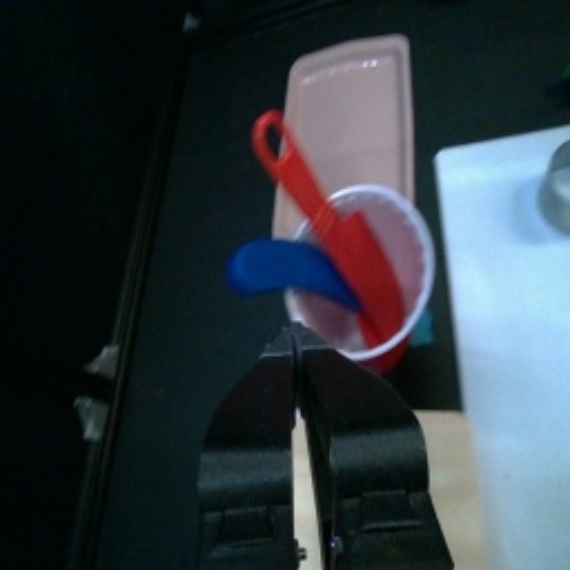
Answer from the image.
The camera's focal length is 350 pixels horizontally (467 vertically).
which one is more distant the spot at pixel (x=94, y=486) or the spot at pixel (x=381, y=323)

spot at pixel (x=94, y=486)

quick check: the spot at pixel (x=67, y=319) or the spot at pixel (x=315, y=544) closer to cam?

spot at pixel (x=315, y=544)

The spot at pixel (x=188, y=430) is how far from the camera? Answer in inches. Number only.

13.7

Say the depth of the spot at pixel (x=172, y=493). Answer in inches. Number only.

13.1

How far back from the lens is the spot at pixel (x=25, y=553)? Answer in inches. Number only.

12.0

